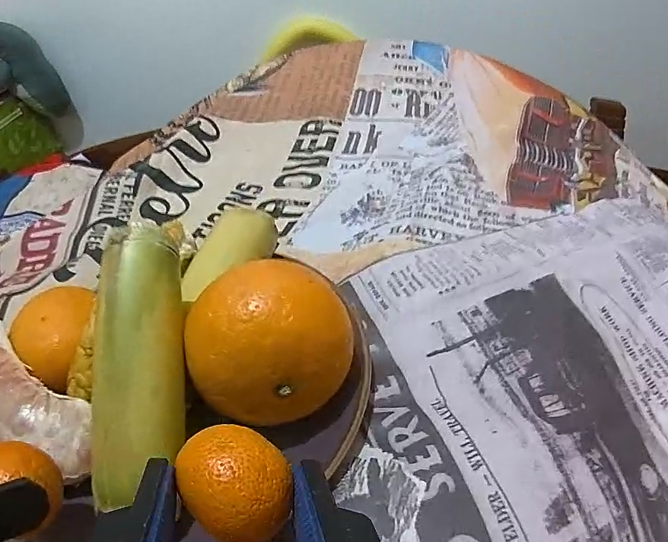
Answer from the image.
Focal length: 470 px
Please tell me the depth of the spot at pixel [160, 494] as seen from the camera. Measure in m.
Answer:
0.09 m.
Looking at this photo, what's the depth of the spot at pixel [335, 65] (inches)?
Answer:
22 in.
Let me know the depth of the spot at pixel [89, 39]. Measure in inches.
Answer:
52 in.
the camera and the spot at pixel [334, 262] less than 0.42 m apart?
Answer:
Yes.
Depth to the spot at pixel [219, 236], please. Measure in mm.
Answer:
235 mm.
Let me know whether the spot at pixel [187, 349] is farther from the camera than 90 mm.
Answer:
Yes.
